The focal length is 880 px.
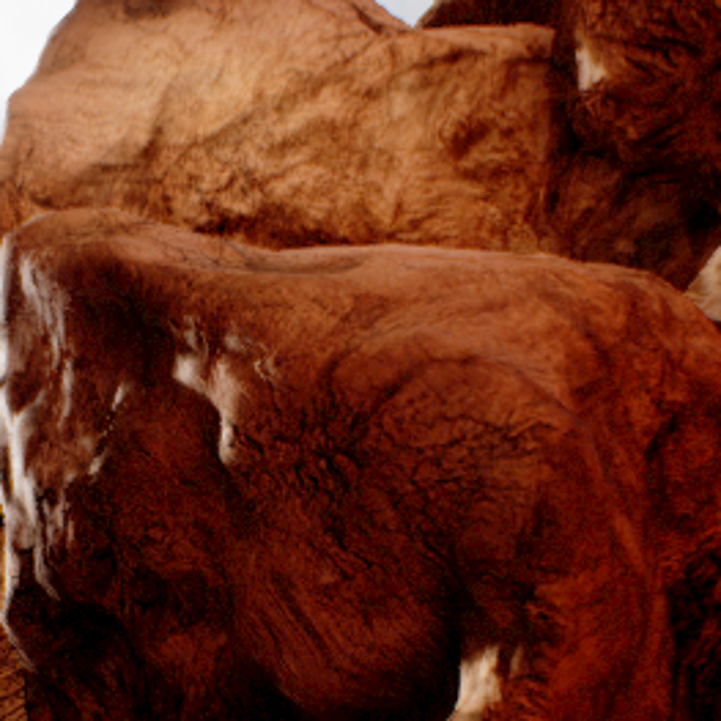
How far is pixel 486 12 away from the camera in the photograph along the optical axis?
4158cm

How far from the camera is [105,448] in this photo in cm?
875

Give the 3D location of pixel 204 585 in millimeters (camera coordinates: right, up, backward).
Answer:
(-1530, -2185, -8235)

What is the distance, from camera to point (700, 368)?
9512mm

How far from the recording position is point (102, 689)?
1017 cm

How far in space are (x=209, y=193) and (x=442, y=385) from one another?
17061 millimetres

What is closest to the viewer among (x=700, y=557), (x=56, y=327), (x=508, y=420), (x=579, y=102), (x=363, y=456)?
(x=508, y=420)

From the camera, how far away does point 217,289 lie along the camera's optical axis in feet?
27.0

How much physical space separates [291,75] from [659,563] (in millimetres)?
17894

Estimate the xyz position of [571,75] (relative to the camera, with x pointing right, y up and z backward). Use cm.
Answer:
(493, 665, -2440)

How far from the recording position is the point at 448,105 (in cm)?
2337

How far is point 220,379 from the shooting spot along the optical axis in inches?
307

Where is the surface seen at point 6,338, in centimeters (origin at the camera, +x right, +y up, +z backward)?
(-419, 26, -1018)

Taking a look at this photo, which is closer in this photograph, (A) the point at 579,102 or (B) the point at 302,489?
(B) the point at 302,489

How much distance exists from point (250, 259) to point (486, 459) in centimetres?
457

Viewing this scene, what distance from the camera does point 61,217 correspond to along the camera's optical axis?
10182 millimetres

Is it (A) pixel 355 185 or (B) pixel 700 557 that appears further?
(A) pixel 355 185

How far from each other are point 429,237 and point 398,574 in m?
16.4

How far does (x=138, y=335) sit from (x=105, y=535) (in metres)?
2.08

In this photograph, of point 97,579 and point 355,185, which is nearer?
point 97,579

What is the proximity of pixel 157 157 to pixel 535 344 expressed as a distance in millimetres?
16839

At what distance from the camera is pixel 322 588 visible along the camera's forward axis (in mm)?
7227

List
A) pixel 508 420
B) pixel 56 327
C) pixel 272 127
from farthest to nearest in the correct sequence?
pixel 272 127 → pixel 56 327 → pixel 508 420
